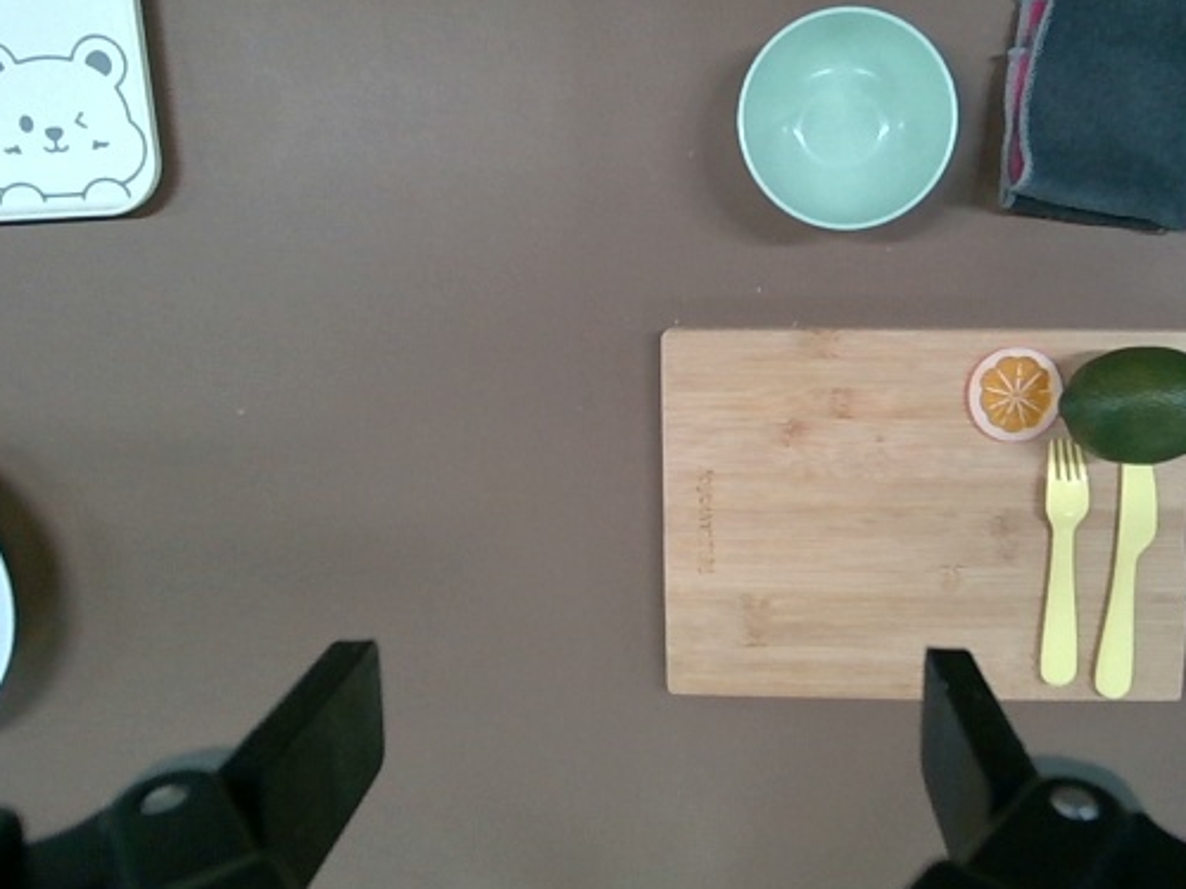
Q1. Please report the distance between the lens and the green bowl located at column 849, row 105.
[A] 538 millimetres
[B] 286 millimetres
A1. A

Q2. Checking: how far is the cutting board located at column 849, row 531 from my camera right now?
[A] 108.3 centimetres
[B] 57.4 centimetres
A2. B

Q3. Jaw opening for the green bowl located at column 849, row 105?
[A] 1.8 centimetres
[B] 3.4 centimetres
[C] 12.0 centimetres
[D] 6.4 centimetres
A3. C

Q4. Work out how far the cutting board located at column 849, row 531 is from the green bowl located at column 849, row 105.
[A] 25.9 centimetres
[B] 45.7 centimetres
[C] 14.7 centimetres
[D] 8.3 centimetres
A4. A

